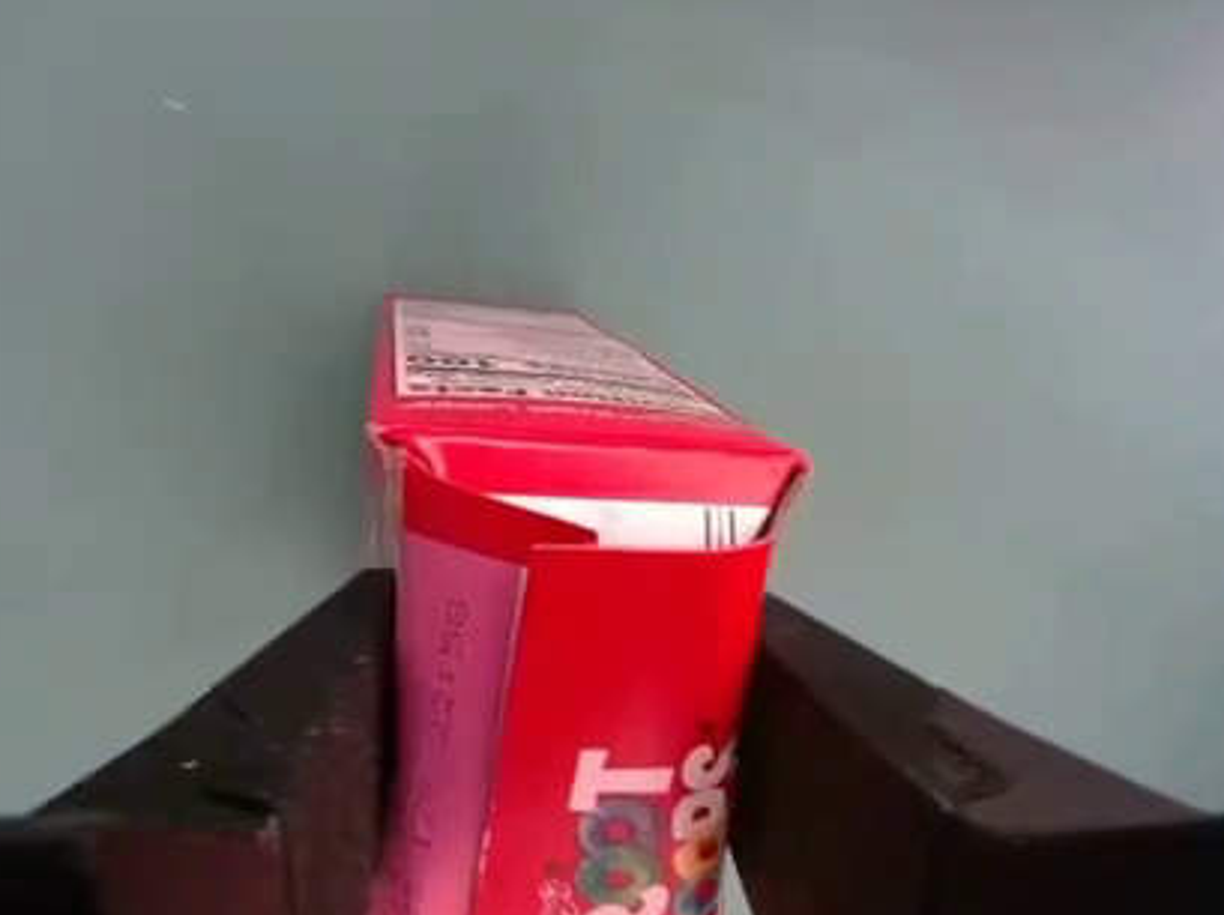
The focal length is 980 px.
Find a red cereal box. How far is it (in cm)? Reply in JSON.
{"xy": [588, 494], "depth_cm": 8.2}
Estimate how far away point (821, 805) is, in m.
0.074
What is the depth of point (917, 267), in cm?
20.6
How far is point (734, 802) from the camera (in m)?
0.090
